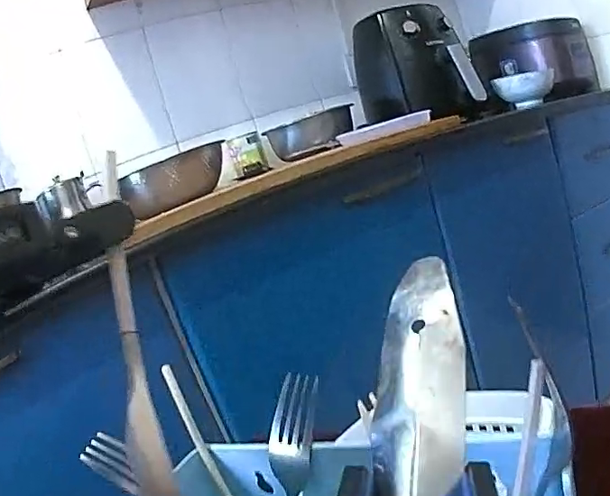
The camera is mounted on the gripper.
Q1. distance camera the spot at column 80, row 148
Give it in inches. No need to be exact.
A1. Approx. 44 in.

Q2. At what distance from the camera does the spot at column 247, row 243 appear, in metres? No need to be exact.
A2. Approx. 0.76 m.

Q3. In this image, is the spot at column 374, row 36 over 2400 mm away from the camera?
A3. No.

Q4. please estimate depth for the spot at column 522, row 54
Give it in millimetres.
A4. Approx. 1252 mm.

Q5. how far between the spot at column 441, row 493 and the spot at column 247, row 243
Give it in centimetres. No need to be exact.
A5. Approx. 67 cm.

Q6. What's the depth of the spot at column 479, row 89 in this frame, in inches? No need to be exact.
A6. Approx. 44 in.

